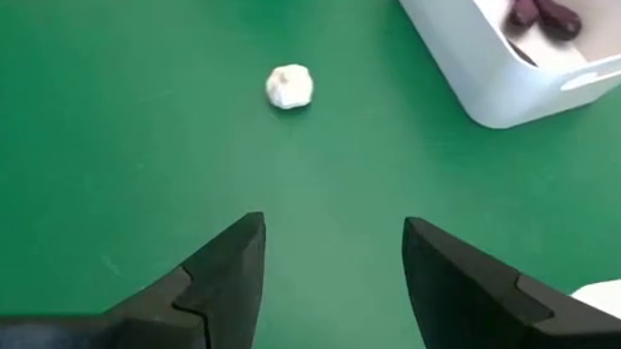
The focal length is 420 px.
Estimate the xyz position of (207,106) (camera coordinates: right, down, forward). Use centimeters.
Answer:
(-8.0, -5.3, 32.0)

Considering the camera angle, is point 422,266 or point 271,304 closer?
point 422,266

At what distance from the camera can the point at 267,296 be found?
26.5cm

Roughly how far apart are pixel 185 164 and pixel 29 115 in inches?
5.09

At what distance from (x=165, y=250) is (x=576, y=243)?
0.911ft

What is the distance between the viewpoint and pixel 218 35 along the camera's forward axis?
13.78 inches

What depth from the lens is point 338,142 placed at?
0.314 metres

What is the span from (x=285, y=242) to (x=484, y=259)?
0.676 ft

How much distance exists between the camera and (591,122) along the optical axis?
13.16 inches

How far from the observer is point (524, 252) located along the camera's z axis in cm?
28.7

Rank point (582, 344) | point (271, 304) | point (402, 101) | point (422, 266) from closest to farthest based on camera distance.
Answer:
point (582, 344), point (422, 266), point (271, 304), point (402, 101)

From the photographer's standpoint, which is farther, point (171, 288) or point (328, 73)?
point (328, 73)

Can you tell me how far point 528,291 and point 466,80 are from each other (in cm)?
27.4

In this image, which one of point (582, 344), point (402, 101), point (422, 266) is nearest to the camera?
point (582, 344)

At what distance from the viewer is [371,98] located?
332 mm

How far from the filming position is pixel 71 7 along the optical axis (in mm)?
354

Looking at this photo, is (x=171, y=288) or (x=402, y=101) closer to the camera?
(x=171, y=288)

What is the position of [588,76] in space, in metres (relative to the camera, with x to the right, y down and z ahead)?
(0.189, -0.067, 0.286)

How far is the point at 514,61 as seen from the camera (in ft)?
0.852

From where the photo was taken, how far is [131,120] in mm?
311

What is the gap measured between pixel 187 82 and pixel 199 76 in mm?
10

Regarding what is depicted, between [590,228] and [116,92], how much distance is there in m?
0.363

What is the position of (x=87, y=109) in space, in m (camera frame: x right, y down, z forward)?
(-0.172, -0.050, 0.313)
